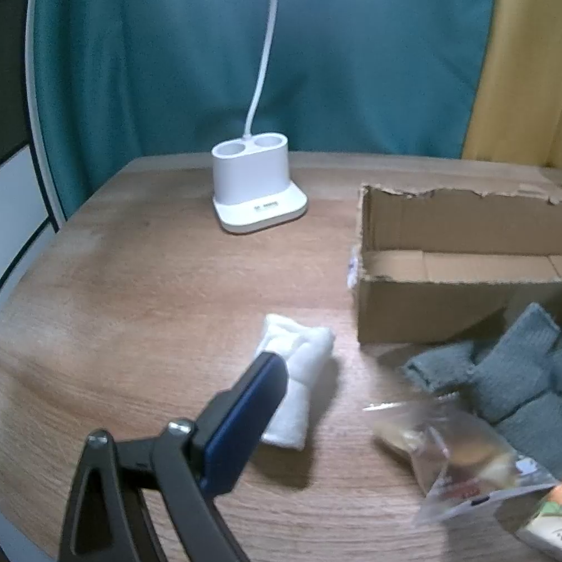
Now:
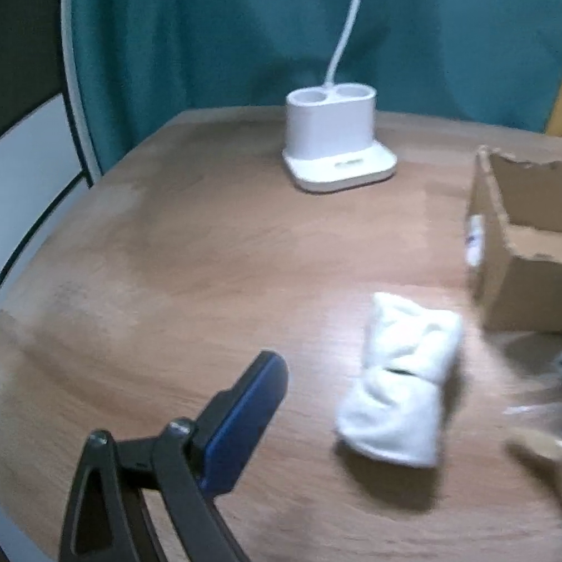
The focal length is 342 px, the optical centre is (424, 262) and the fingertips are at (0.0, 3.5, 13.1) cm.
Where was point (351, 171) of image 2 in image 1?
[268, 213]
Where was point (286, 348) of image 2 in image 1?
[205, 361]
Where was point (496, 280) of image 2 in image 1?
[357, 299]
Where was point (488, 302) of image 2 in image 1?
[358, 319]
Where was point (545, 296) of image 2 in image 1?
[406, 311]
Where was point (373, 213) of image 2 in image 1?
[283, 249]
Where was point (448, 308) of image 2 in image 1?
[328, 325]
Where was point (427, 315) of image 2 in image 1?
[304, 331]
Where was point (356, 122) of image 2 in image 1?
[272, 168]
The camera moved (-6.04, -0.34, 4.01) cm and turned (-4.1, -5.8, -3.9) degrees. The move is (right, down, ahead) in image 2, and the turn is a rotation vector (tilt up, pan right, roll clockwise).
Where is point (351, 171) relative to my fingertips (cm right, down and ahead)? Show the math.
Same point in image 1: (268, 213)
Lens distortion: too large to triangulate
Estimated depth ≈ 30.2 cm
Right of the camera ≈ -6.7 cm
Down from the camera ≈ -8.3 cm
Offset = (right, down, depth) - fingertips = (-6.7, -8.3, 30.2) - (0.0, 3.5, 13.1) = (-6.7, -11.8, 17.1) cm
Would closing now pinch that exact spot? no
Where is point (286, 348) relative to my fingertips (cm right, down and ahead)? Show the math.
Same point in image 1: (205, 361)
Lens distortion: too large to triangulate
Estimated depth ≈ 17.8 cm
Right of the camera ≈ -7.8 cm
Down from the camera ≈ 4.9 cm
Offset = (right, down, depth) - fingertips = (-7.8, 4.9, 17.8) - (0.0, 3.5, 13.1) = (-7.8, 1.4, 4.7) cm
Would closing now pinch that exact spot? no
